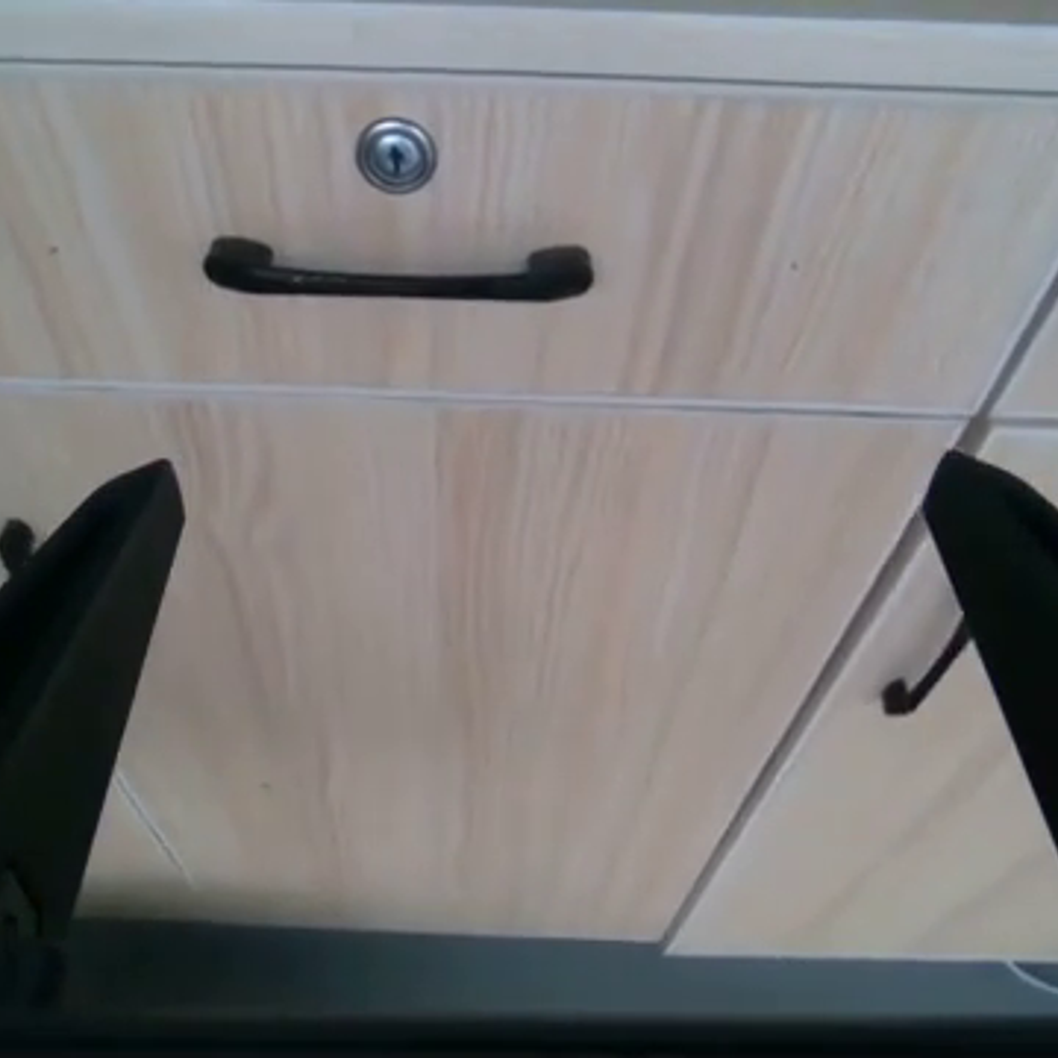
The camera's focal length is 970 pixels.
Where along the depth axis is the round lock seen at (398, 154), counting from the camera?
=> 24.9 centimetres.
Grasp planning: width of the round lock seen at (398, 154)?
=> 2.0 centimetres.
